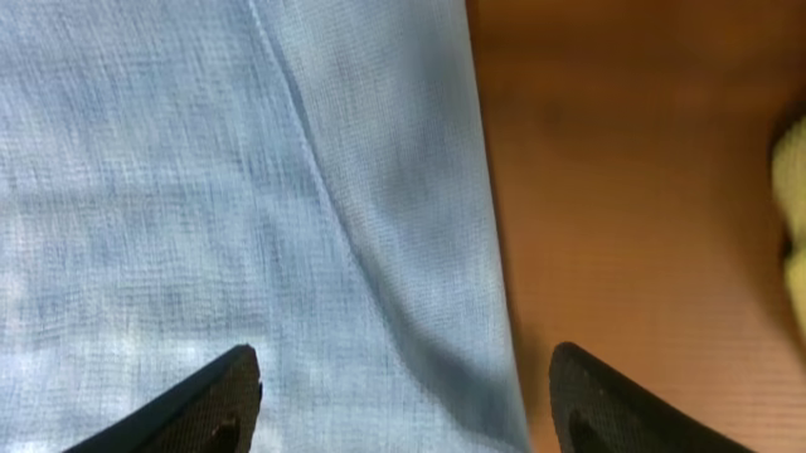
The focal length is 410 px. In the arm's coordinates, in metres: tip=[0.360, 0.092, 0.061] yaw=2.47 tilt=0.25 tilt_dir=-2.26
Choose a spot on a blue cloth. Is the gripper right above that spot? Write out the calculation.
Blue cloth: pixel (247, 203)
Spot straight below the gripper: (399, 279)
Gap right in the image ~ -0.059 m
Gap up in the image ~ 0.031 m
Image right, in the arm's axes = (cos(yaw), sin(yaw)) = (cos(2.47), sin(2.47)) = (-0.783, 0.622)
Image up, in the arm's axes = (-sin(yaw), cos(yaw)) = (-0.622, -0.783)
Move = gap right * image right + gap up * image up = -0.059 * (-0.783, 0.622) + 0.031 * (-0.622, -0.783) = (0.027, -0.061) m
Goal = tip + move = (0.360, 0.092) + (0.027, -0.061) = (0.387, 0.031) m
Distance to move = sqrt(0.027**2 + (-0.061)**2) = 0.067 m
Lined up (within 0.02 m)? 0.067 >= 0.02, so no
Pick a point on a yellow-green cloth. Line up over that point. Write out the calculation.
Yellow-green cloth: pixel (790, 149)
Spot straight below the gripper: (399, 279)
Gap right in the image ~ 0.139 m
Gap up in the image ~ 0.053 m
Image right, in the arm's axes = (cos(yaw), sin(yaw)) = (cos(2.47), sin(2.47)) = (-0.783, 0.622)
Image up, in the arm's axes = (-sin(yaw), cos(yaw)) = (-0.622, -0.783)
Move = gap right * image right + gap up * image up = 0.139 * (-0.783, 0.622) + 0.053 * (-0.622, -0.783) = (-0.142, 0.045) m
Goal = tip + move = (0.360, 0.092) + (-0.142, 0.045) = (0.218, 0.137) m
Distance to move = sqrt((-0.142)**2 + 0.045**2) = 0.149 m
Already lined up (within 0.02 m)? 0.149 >= 0.02, so no
